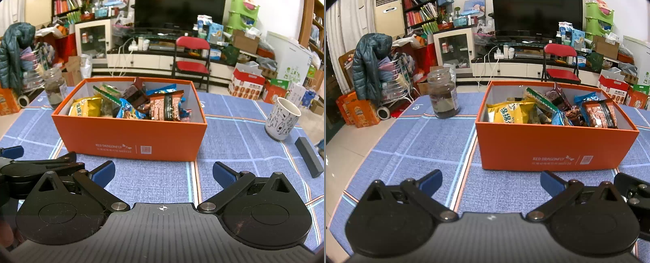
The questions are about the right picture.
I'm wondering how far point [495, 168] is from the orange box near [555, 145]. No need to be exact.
112 mm

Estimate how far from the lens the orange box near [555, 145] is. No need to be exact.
212 mm

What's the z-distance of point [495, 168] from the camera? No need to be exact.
266 mm

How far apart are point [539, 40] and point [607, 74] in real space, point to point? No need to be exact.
837 mm

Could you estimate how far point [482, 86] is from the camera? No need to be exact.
1576 mm

